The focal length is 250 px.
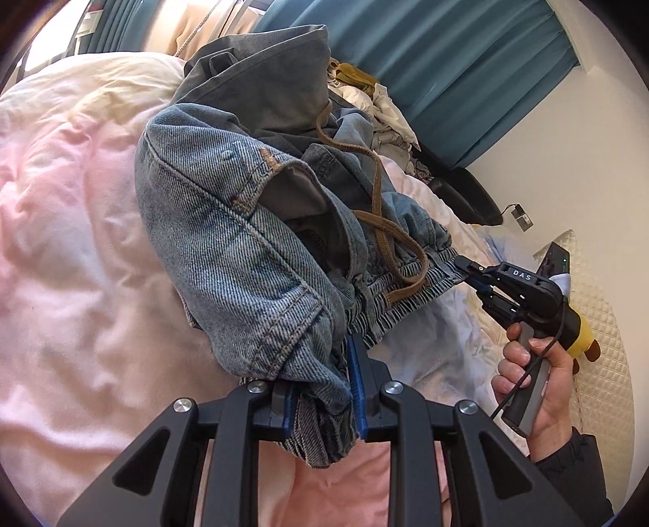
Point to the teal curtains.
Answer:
[467,61]

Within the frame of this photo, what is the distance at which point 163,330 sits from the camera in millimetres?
123

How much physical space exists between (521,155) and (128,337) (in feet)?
6.682

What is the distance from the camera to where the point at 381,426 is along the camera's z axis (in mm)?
66

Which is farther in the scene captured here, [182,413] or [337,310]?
[337,310]

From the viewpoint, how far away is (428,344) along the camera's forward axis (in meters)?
0.280

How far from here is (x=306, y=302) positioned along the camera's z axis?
3.57 inches

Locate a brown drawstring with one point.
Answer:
(390, 239)

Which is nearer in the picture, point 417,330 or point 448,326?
point 417,330

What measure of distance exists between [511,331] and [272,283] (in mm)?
277

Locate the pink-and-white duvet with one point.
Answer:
[61, 284]

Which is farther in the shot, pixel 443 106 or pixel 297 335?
pixel 443 106

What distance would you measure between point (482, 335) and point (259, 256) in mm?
517

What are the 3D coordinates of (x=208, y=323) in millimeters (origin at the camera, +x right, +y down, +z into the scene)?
(-47, 19, 93)

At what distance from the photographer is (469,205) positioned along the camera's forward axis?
1.022 meters

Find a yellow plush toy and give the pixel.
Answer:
[584, 341]

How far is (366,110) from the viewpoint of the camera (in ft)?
2.499

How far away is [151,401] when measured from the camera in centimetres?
9.7

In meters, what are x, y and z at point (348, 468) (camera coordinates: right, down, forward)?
(0.018, 0.142, 0.143)

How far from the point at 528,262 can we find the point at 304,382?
1130 mm

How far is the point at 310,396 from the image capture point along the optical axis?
89mm
